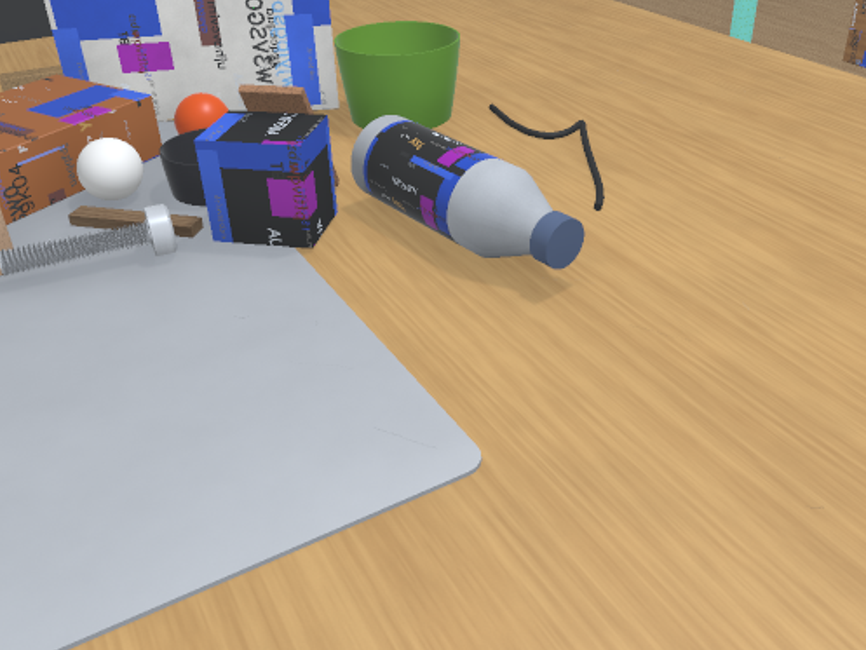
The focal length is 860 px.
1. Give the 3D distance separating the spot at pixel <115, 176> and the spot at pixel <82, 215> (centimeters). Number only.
3.4
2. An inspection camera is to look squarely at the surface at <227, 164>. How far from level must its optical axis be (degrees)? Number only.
0
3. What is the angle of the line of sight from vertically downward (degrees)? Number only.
56
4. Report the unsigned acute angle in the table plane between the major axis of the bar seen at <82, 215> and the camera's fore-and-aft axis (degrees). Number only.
74
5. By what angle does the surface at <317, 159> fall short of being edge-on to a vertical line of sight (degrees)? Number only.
0
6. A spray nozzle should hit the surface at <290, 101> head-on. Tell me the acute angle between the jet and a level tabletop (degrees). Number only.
28
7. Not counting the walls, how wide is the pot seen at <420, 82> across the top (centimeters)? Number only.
10.0
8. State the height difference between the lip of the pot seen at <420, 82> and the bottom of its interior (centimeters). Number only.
6.3
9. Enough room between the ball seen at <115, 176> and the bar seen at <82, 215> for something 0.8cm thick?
Yes.
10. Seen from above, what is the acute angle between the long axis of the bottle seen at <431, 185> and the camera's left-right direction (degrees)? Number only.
52
